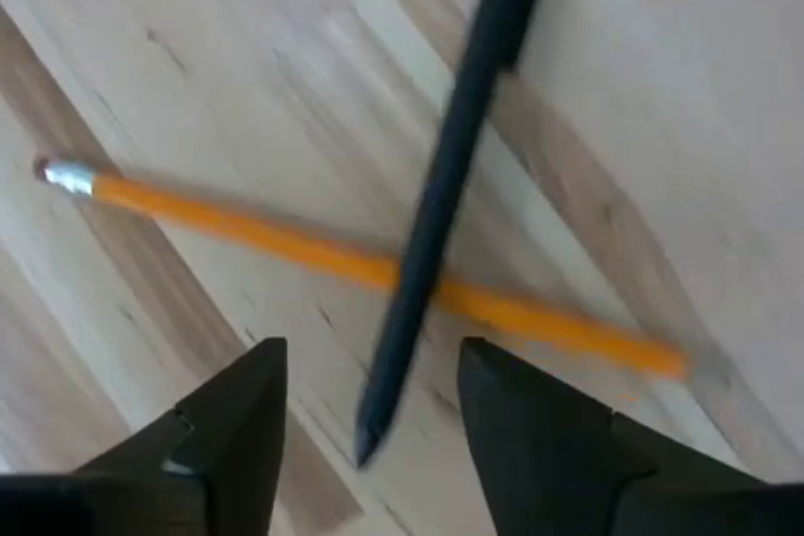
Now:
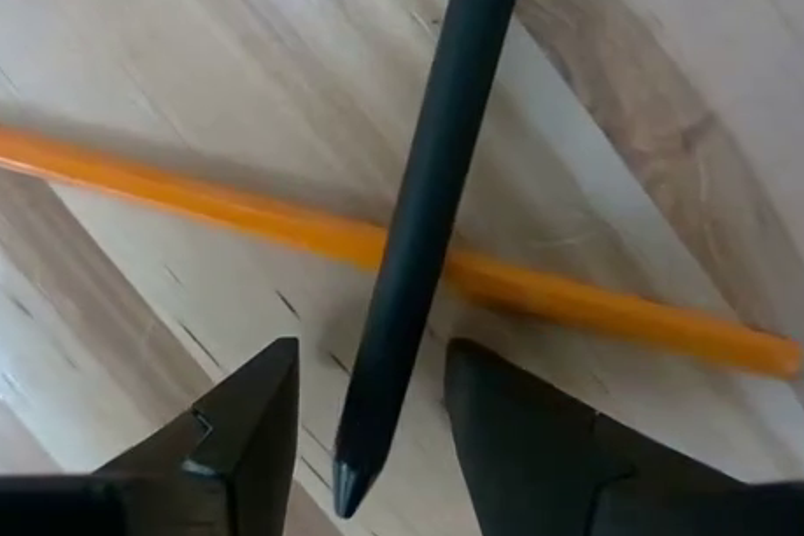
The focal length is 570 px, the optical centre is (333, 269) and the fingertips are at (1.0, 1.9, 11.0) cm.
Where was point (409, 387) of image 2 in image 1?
[411, 379]
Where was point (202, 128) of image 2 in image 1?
[271, 188]
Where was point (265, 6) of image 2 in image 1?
[321, 109]
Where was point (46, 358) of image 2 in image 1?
[142, 357]
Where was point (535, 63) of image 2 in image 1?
[502, 155]
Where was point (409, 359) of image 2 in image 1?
[407, 355]
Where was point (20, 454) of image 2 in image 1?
[110, 432]
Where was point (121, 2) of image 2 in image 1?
[221, 101]
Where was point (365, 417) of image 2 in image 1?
[375, 397]
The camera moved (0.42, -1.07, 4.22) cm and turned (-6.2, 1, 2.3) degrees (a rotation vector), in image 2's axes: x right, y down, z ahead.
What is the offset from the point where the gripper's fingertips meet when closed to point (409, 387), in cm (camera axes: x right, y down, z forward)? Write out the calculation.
Match in image 1: (411, 379)
Lens distortion: small
Corrected for the turn = (411, 379) rotated by (6.2, -1, -2.3) degrees = (403, 313)
Disparity in y = 313 − 387 = -74 px
Pixels from centre = 313 − 269 = 44 px
Depth = (focal length × move down − pixels from centre × move ahead) / disparity = (570 × (-1.07) − 44 × 4.22) / (-74) = (-609.9 − 185.68) / (-74) = -795.58 / (-74) = 10.8 cm
Right of the camera = (x − centre x) × depth / focal length = (409 − 333) × 10.8 / 570 = 1.4 cm
Down from the camera = (y − centre y) × depth / focal length = (387 − 269) × 10.8 / 570 = 2.2 cm
Offset = (right, down, depth) − fingertips = (1.4, 2.2, 10.8) − (1.0, 1.9, 11.0) = (0.4, 0.3, -0.2) cm
If I closed now, would that point be between the fingertips? yes
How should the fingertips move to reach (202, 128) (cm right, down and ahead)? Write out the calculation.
Match in image 1: (271, 188)
Lens distortion: small
Corrected for the turn = (271, 188) rotated by (6.2, -1, -2.3) degrees = (255, 126)
Disparity in x = 255 − 202 = 53 px
Pixels from centre = 255 − 333 = -78 px
Depth = (focal length × move right − pixels from centre × move ahead) / disparity = (570 × 0.42 − (-78) × 4.22) / 53 = (239.4 − (-329.16)) / 53 = 568.56 / 53 = 10.7 cm
Right of the camera = (x − centre x) × depth / focal length = (202 − 333) × 10.7 / 570 = -2.5 cm
Down from the camera = (y − centre y) × depth / focal length = (128 − 269) × 10.7 / 570 = -2.6 cm
Offset = (right, down, depth) − fingertips = (-2.5, -2.6, 10.7) − (1.0, 1.9, 11.0) = (-3.5, -4.5, -0.3) cm
If I closed now, would that point be between the fingertips? no
